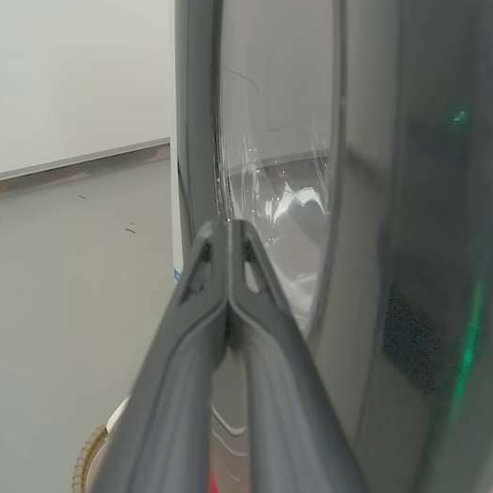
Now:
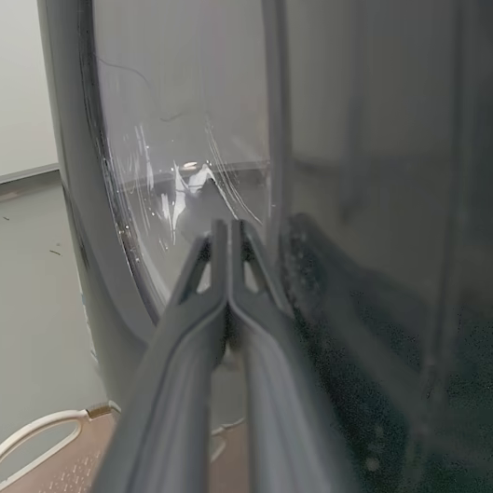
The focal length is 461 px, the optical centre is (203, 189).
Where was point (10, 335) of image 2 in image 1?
[98, 305]
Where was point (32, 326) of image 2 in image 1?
[117, 298]
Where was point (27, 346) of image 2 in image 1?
[115, 316]
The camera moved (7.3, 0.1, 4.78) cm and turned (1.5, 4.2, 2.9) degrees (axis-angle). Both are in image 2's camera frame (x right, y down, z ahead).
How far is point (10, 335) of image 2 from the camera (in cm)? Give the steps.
Match in image 1: (98, 305)
Lens distortion: small
Without the rotation = (98, 305) rotated by (-1.5, -4.2, -2.9) degrees = (67, 326)
Parallax in x = 67 − 10 = 57 px
Pixels from centre = 67 − 203 = -136 px
Depth = (focal length × move right − pixels from centre × move ahead) ÷ parallax = (461 × 7.3 − (-136) × 4.78) ÷ 57 = (3365.3 − (-650.08)) ÷ 57 = 4015.38 ÷ 57 = 70.4 cm
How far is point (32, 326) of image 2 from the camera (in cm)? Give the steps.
Match in image 1: (117, 298)
Lens distortion: small
Without the rotation = (117, 298) rotated by (-1.5, -4.2, -2.9) degrees = (87, 318)
Parallax in x = 87 − 32 = 55 px
Pixels from centre = 87 − 203 = -116 px
Depth = (focal length × move right − pixels from centre × move ahead) ÷ parallax = (461 × 7.3 − (-116) × 4.78) ÷ 55 = (3365.3 − (-554.48)) ÷ 55 = 3919.78 ÷ 55 = 71.3 cm
